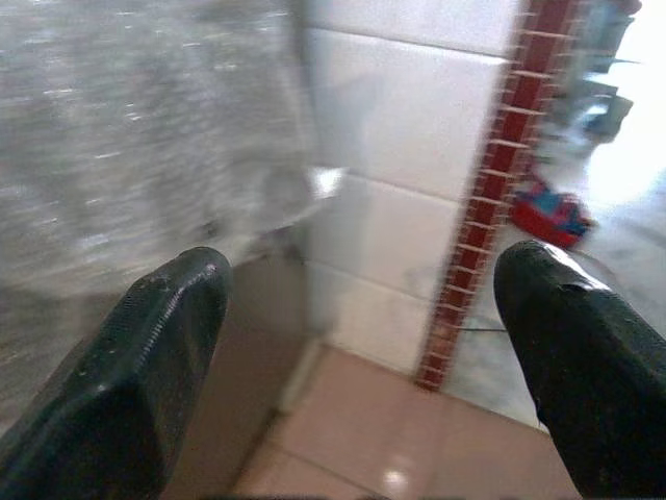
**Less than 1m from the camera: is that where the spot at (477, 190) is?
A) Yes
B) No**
A

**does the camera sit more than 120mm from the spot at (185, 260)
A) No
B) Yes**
A

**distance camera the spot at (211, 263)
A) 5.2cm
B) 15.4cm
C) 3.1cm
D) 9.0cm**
D

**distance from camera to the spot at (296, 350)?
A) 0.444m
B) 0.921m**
B

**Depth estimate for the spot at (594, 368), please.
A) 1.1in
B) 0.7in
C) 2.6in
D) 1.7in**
C

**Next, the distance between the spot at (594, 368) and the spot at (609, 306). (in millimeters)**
11mm

